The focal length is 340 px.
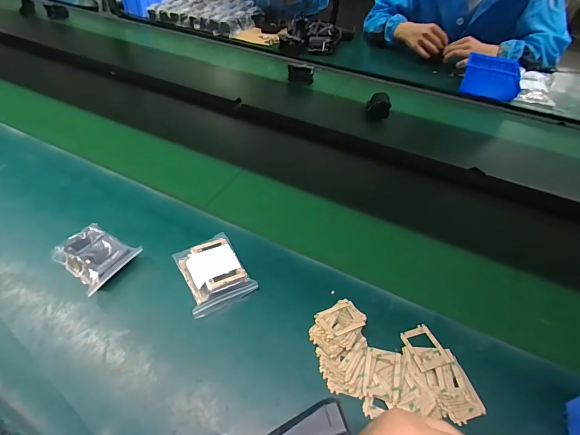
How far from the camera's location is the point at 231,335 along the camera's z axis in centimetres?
43.9

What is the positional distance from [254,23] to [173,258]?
1020 mm

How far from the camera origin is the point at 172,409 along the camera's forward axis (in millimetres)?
379

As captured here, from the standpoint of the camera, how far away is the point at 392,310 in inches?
17.96

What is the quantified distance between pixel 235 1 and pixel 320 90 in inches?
25.17

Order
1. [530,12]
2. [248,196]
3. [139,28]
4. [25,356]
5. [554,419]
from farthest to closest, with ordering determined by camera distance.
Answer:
[139,28], [530,12], [248,196], [25,356], [554,419]

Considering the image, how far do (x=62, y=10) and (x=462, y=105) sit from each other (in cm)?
140.4

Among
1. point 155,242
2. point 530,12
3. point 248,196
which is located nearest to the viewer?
point 155,242

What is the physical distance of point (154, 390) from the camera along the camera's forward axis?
395 mm

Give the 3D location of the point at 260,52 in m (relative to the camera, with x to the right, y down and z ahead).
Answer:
(-0.094, -0.530, 1.093)

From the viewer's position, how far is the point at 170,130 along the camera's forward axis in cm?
132.2

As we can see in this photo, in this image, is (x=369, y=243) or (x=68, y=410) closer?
(x=68, y=410)

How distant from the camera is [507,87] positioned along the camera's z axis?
78.8 cm

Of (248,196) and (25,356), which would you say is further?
(248,196)

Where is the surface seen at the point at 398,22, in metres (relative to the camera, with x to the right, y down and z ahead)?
(0.340, -0.610, 1.065)

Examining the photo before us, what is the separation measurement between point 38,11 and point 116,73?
64.2 cm

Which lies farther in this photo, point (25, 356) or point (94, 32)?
point (94, 32)

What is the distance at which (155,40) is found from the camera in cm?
124.4

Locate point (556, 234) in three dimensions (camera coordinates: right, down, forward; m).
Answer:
(0.486, 0.031, 0.619)

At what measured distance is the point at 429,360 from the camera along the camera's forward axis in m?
0.405

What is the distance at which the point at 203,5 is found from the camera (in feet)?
4.005

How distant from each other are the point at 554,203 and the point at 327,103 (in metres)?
0.558

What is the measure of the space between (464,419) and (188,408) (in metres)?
0.304
